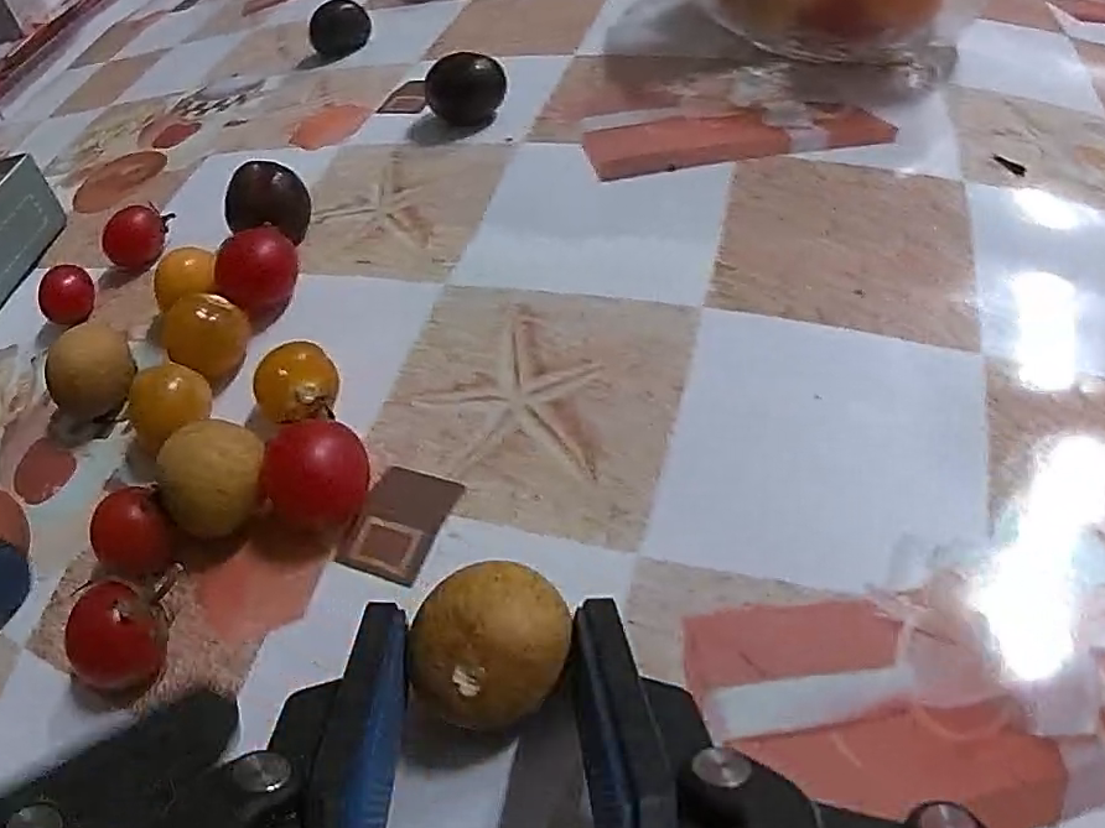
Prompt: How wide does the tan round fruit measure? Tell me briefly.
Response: roughly 2.4 centimetres

